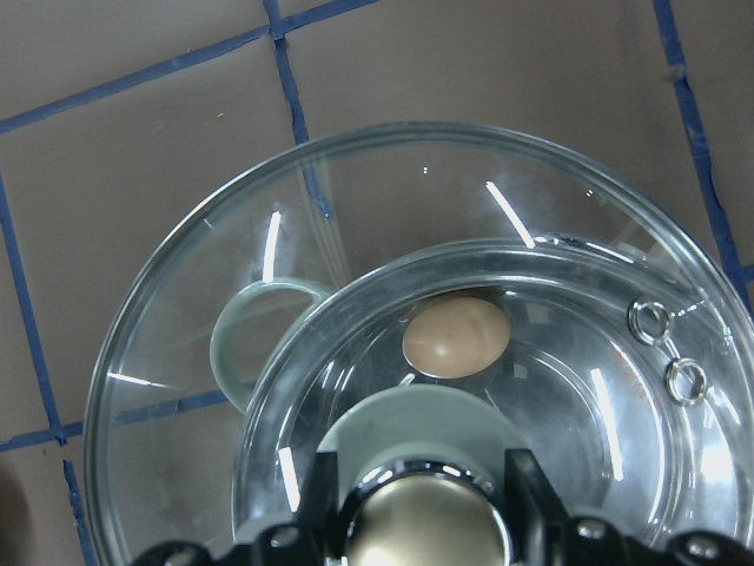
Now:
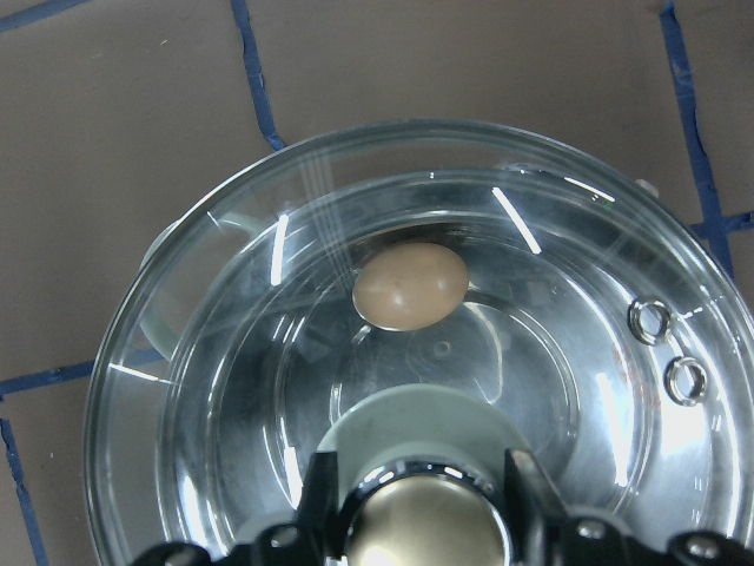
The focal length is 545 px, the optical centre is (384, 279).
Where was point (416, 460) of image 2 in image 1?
moved
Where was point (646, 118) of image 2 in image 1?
[664, 177]
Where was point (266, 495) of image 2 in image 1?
hidden
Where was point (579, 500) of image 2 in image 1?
hidden
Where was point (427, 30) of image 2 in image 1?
[459, 100]
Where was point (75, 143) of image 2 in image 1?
[139, 205]
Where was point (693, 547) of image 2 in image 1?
on the gripper
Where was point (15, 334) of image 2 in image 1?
[80, 381]
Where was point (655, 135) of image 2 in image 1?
[674, 192]
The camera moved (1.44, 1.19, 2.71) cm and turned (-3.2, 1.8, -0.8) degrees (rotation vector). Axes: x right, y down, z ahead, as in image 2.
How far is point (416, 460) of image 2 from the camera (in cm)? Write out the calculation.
In image 1: it moved, so can't triangulate
Depth by eye: about 14.3 cm
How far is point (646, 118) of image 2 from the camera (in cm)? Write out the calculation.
In image 1: (664, 177)
Lens distortion: small
With the camera's turn undone = (664, 177) rotated by (3.2, -1.8, 0.8) degrees = (647, 151)
Shift in y = 151 - 118 = 33 px
Pixels from centre = 151 - 279 = -128 px
Depth = (focal length * move down - pixels from centre * move ahead) / shift = (545 * 1.19 - (-128) * 2.71) / 33 = (648.55 - (-346.88)) / 33 = 995.43 / 33 = 30.2 cm
